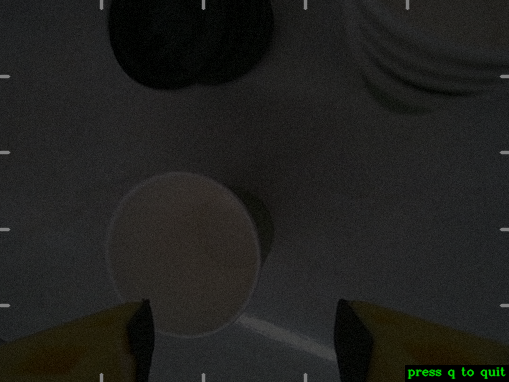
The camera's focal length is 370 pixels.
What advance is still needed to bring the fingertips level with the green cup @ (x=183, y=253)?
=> 15.6cm.
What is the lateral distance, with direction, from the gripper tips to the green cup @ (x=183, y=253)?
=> Left: 4.2cm.
